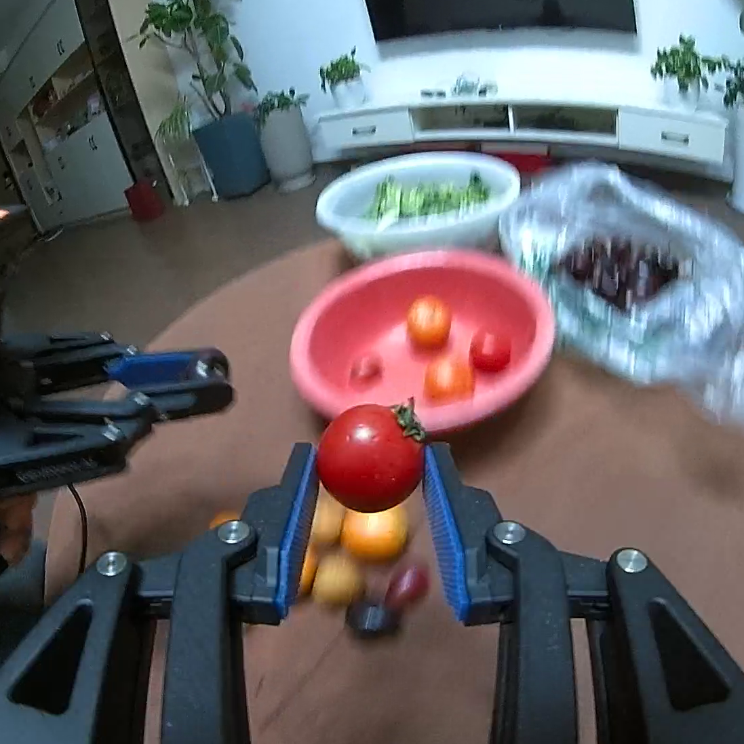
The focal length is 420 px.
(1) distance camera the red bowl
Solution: 36.5 centimeters
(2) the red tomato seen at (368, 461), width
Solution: 3.0 centimeters
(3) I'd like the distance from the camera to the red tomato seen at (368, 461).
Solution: 10.6 centimeters
